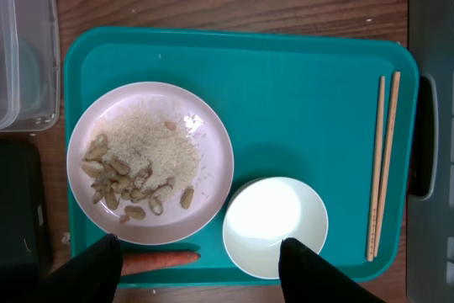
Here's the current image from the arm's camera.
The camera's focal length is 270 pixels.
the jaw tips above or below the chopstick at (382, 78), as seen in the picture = below
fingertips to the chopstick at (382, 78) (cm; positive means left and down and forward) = (-22.2, -0.7, +26.7)
